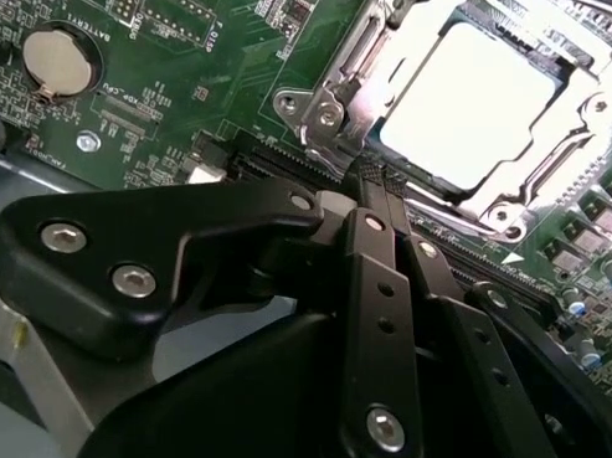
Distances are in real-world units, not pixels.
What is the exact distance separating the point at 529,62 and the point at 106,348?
131mm

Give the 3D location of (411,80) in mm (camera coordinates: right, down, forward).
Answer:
(31, -44, 143)

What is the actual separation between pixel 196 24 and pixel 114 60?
29mm

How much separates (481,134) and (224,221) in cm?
9.4

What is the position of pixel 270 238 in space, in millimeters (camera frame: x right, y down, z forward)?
(-7, 2, 105)

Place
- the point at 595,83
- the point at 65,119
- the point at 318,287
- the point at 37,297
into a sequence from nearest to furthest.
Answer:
1. the point at 37,297
2. the point at 318,287
3. the point at 595,83
4. the point at 65,119

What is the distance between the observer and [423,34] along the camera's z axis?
5.36 inches

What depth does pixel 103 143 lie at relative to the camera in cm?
17.0

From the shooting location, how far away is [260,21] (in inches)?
5.69

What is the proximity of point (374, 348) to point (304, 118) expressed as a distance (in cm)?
9.7

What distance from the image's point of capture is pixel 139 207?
0.09 metres

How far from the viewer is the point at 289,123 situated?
0.524 ft

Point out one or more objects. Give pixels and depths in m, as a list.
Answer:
- cpu [483, 102]: 0.144 m

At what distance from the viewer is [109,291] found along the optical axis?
70mm

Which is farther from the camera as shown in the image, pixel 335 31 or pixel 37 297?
pixel 335 31

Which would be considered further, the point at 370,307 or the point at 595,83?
the point at 595,83

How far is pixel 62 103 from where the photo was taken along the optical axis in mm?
162

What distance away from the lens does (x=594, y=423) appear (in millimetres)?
86
